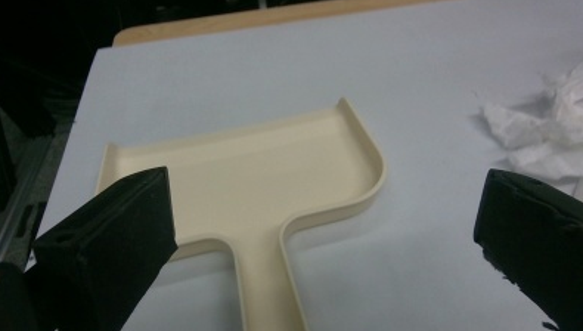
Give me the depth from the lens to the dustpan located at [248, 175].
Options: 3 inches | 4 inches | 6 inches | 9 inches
9 inches
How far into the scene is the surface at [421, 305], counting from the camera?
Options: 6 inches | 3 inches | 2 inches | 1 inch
6 inches
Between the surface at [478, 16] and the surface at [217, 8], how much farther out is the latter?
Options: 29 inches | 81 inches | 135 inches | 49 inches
49 inches
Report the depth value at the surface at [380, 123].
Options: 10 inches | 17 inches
10 inches
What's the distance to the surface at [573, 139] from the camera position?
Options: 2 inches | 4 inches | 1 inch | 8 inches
8 inches
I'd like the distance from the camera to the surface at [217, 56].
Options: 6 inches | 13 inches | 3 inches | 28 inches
13 inches
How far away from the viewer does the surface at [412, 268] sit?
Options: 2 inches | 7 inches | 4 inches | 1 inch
7 inches
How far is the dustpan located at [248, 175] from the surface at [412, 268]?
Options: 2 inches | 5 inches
5 inches
